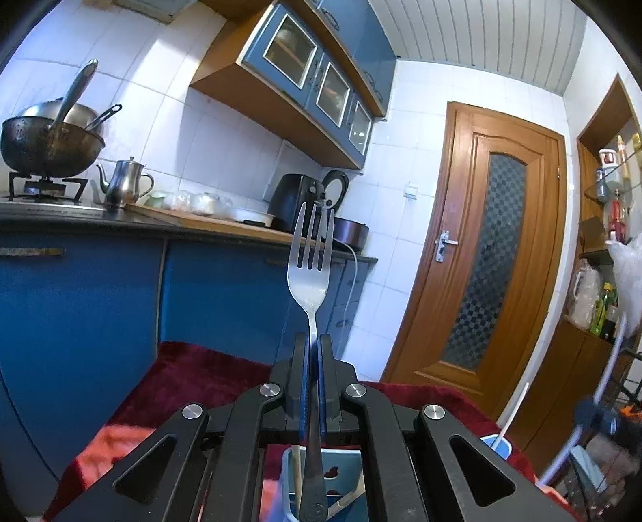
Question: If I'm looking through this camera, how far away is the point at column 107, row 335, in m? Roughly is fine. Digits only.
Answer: 0.31

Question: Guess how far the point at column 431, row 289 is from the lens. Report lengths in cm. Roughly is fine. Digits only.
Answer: 130

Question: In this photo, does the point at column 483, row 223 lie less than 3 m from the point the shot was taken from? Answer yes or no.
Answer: Yes.

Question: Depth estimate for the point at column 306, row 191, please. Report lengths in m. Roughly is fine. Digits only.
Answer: 1.07

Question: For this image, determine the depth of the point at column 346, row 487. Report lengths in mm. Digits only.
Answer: 121

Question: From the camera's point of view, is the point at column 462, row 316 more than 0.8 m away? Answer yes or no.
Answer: Yes.

